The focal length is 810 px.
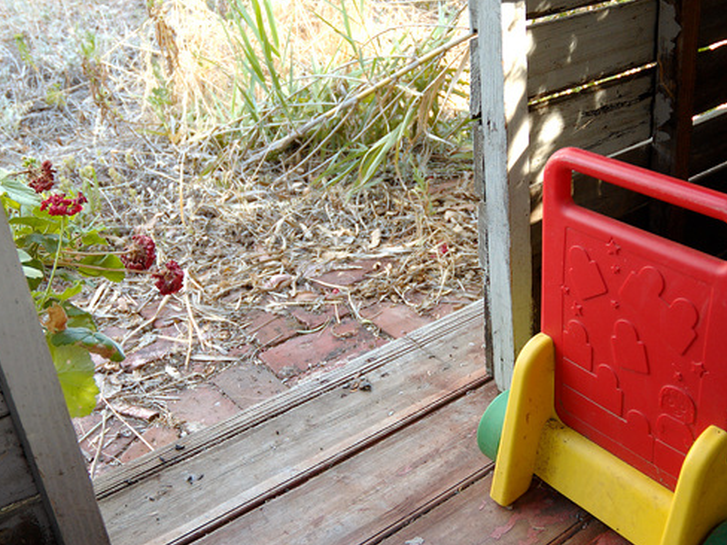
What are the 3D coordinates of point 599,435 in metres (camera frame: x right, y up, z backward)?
(0.57, -0.40, -1.95)

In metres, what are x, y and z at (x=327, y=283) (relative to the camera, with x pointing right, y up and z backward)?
(-0.15, -0.05, -3.41)

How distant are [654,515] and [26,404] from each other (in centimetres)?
132

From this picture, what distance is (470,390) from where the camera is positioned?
2565 mm

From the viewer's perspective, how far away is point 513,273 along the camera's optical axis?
7.44ft

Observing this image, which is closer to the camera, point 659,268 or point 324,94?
point 659,268

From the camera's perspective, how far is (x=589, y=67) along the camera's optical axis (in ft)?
7.13

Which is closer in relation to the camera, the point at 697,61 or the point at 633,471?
the point at 633,471

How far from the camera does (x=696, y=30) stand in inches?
88.3

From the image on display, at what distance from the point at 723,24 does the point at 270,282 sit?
200 centimetres

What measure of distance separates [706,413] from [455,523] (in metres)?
0.72

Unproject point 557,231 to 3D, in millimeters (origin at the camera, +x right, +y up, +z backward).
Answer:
(448, 94, -1840)

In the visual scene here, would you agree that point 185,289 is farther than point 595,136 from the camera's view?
Yes

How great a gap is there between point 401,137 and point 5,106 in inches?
110

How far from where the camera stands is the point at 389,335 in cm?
299

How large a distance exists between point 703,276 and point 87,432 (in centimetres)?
197

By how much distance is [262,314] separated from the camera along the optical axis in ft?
10.6

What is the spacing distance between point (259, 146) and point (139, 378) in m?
1.92

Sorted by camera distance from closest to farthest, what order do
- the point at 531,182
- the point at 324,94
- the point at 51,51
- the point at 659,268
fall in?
1. the point at 659,268
2. the point at 531,182
3. the point at 324,94
4. the point at 51,51

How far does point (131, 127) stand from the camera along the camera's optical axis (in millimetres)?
4973

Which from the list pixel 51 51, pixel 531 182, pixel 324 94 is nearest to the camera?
pixel 531 182

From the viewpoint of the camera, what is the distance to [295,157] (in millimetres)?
4396

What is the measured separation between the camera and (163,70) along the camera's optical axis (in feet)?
16.4
